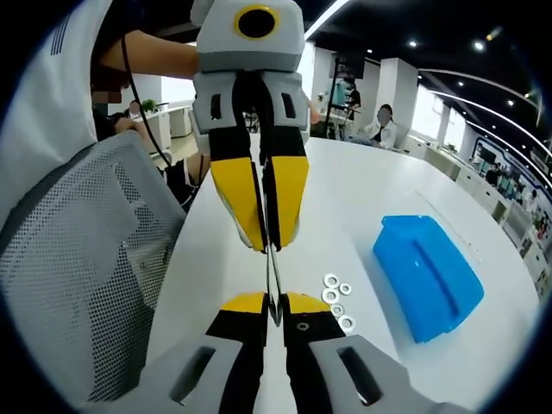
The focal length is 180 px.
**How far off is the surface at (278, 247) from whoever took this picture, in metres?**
The range from the camera to the surface at (278, 247) is 0.087 m.

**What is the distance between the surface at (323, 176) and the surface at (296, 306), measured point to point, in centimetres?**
The segment joining the surface at (323, 176) and the surface at (296, 306) has a length of 36.2 cm.

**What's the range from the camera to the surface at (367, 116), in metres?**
From where the picture was taken, the surface at (367, 116) is about 3.790 m away.

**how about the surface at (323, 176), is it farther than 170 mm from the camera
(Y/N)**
Y

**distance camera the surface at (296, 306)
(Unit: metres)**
The distance between the lens and the surface at (296, 306) is 0.088 m.

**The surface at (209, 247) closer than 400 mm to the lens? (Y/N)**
Y

